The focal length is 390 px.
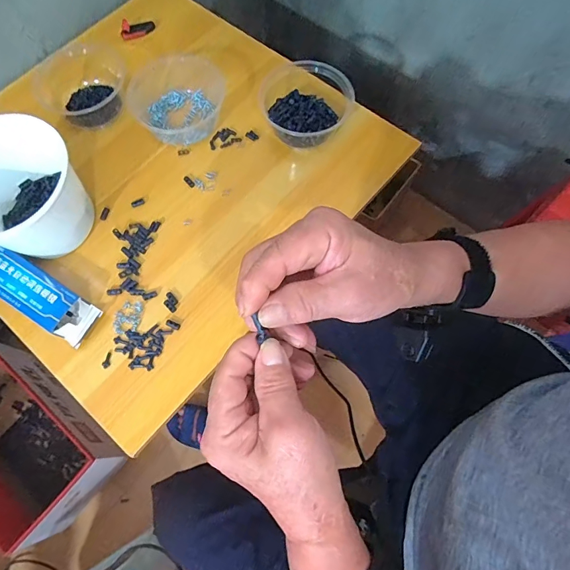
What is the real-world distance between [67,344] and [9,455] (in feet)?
2.033

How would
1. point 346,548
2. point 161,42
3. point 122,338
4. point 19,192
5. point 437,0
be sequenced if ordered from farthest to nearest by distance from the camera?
point 437,0, point 161,42, point 19,192, point 122,338, point 346,548

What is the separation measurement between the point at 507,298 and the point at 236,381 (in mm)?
254

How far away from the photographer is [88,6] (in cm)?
66.6

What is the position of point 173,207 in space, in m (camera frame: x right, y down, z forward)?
(-0.162, -0.111, 0.560)

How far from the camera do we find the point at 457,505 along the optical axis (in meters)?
0.305

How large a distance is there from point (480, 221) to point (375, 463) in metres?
0.844

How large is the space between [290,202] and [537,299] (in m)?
0.341

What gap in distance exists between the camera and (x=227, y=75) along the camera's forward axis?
0.649 meters

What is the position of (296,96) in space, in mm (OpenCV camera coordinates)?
(15, -279, 589)

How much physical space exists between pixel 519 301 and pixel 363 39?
2.518ft

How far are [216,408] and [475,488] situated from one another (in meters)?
0.215

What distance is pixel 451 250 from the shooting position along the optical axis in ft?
0.961

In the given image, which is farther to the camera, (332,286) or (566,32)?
(566,32)

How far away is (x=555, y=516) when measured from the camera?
23.6 cm

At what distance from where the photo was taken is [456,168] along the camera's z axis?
3.216ft

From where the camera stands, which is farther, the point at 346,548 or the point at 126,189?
the point at 126,189

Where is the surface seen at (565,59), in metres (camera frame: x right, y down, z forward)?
(0.481, -0.387, 0.701)

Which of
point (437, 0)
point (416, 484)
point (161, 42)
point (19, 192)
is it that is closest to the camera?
point (416, 484)

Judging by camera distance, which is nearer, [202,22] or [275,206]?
[275,206]

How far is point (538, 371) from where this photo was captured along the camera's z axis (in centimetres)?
45.6

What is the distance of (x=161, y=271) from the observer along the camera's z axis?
525mm

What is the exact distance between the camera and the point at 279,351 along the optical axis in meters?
0.244
